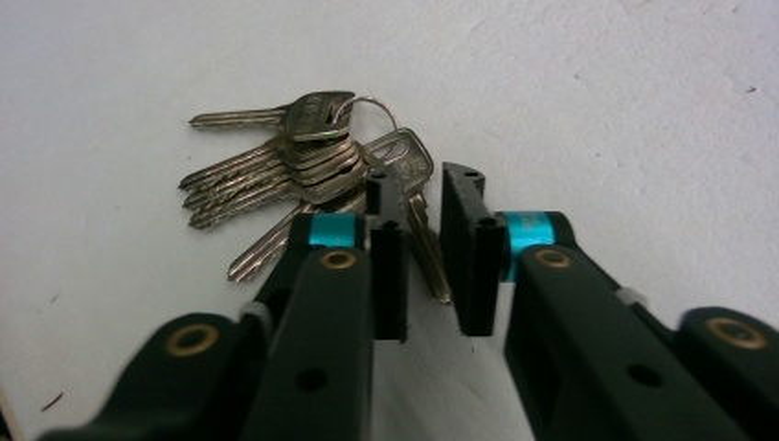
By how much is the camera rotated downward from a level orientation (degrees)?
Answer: 71 deg
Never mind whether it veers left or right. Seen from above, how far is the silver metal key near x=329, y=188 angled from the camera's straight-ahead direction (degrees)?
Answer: 81 deg
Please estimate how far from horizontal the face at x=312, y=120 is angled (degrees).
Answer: 9 deg
